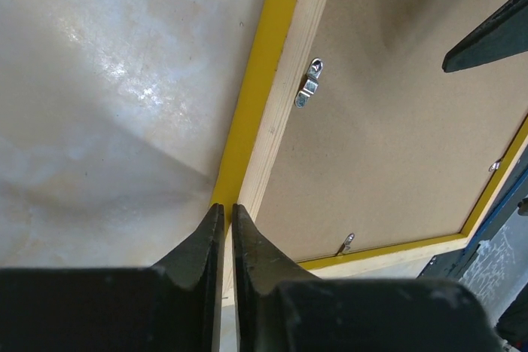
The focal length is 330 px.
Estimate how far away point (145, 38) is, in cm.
12.0
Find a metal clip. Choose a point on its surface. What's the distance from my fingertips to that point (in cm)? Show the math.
Where the fingertips would meet: at (227, 213), depth ≈ 14.9 cm
Metal clip: at (314, 71), depth ≈ 15.6 cm
Ahead = object depth − fingertip depth = 15.6 − 14.9 = 0.7 cm
Right of the fingertips ≈ 4.2 cm
Down from the fingertips ≈ -6.7 cm
Total distance = √(ahead² + right² + down²) = √(0.7² + 4.2² + (-6.7)²) = 7.9 cm
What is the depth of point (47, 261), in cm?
13.7
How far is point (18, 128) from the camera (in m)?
0.111
